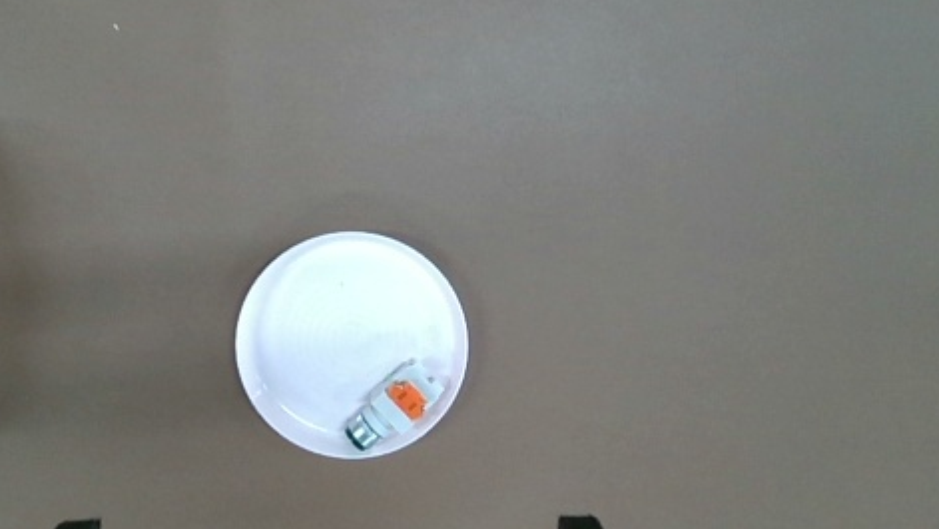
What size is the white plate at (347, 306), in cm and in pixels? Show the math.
Real span ~ 18.5 cm
Edges: (236, 345), (467, 345)
Apparent span = 467 - 236 = 231 px
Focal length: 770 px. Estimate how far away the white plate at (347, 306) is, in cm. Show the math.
Distance = focal length * real span / apparent span = 770 * 18.5 / 231 = 61.7 cm
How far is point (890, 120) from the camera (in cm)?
60.8
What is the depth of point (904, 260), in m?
0.623
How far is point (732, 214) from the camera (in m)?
0.618
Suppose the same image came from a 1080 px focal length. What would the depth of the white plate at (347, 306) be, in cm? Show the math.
Distance = focal length * real span / apparent span = 1080 * 18.5 / 231 = 86.5 cm
